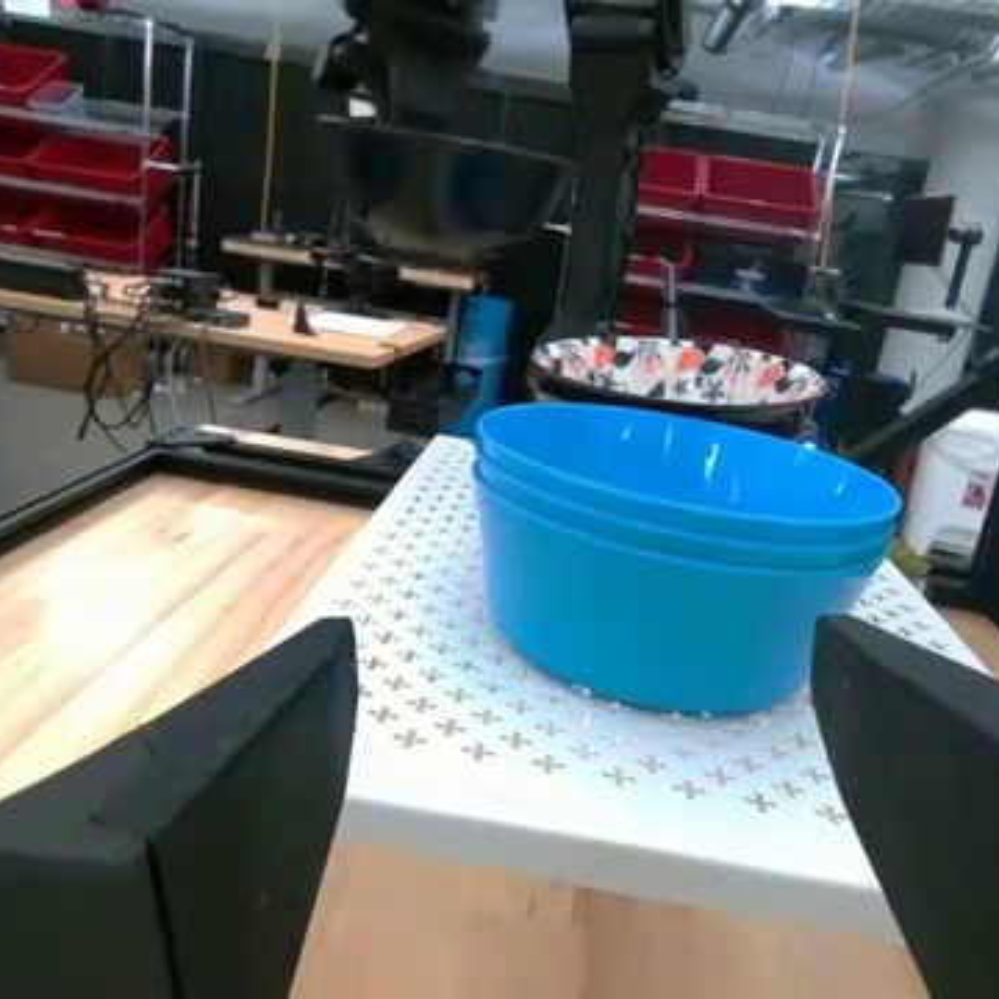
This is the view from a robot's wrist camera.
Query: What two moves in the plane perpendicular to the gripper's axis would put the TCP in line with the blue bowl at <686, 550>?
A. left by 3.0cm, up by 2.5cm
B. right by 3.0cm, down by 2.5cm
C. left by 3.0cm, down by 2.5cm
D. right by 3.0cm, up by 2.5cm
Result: B
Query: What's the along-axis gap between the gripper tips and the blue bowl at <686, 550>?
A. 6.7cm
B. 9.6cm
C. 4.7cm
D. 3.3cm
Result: B
